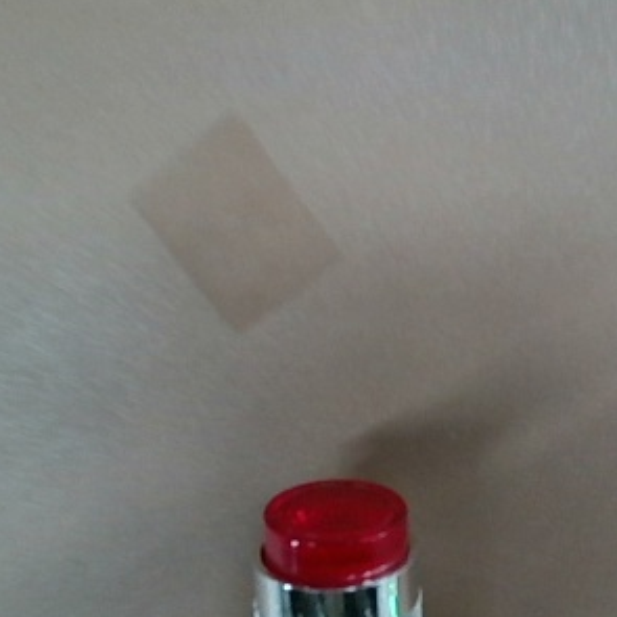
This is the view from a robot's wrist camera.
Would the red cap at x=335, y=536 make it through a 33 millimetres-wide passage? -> yes
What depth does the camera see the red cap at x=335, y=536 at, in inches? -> 4.9 inches
